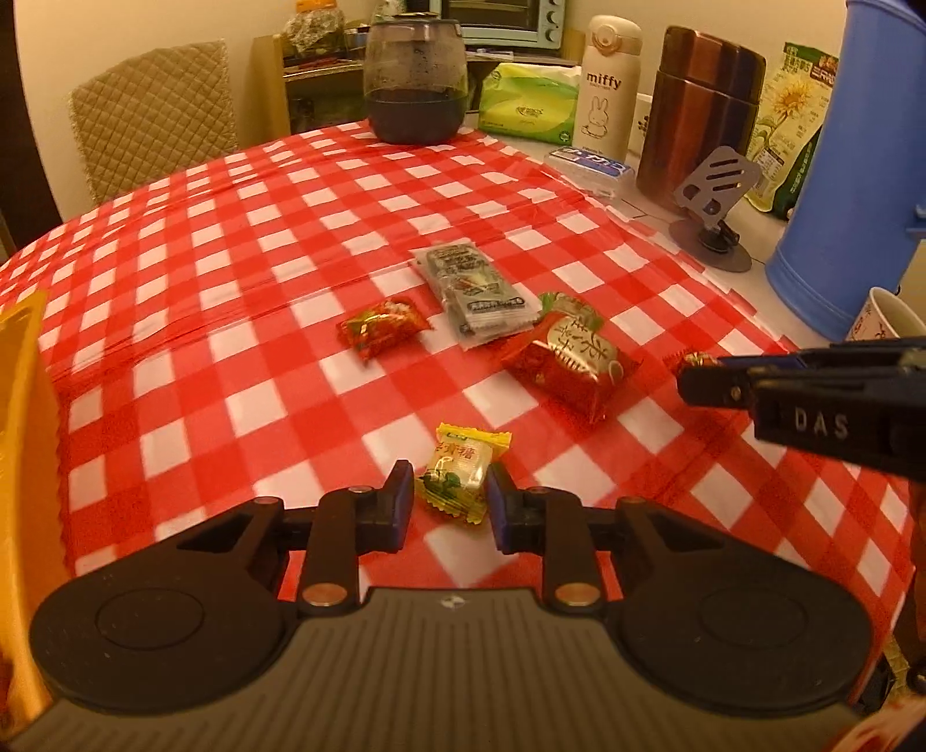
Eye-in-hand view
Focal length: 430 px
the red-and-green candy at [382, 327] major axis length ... 44 mm
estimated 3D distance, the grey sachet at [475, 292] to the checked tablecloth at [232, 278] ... 178 mm
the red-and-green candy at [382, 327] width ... 25 mm
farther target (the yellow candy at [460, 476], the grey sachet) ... The grey sachet
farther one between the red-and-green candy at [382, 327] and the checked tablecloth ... The checked tablecloth
